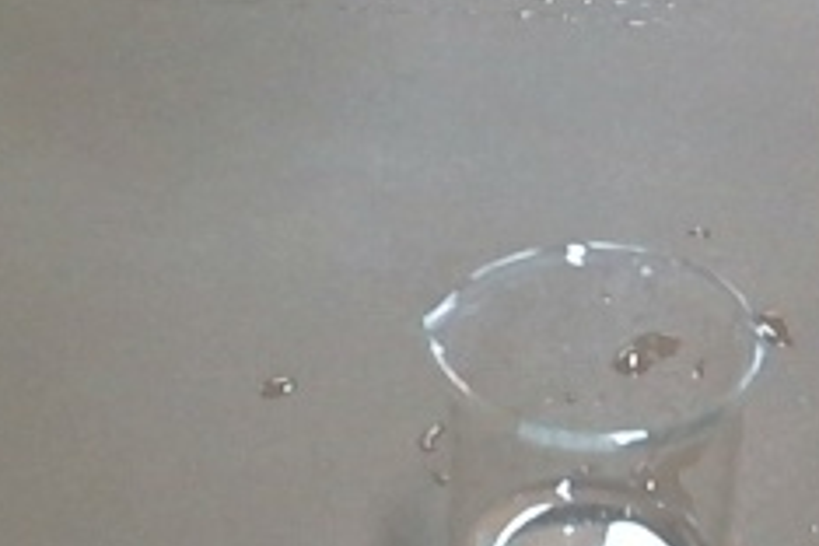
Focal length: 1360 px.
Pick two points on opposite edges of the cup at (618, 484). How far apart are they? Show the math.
Real size ≈ 5.4 cm
Edges: (454, 499), (733, 474)
Apparent size = √((733 − 454)² + (499 − 474)²) = 280 px
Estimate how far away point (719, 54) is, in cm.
44.7
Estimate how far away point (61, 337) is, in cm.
29.9
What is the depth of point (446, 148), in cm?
38.2
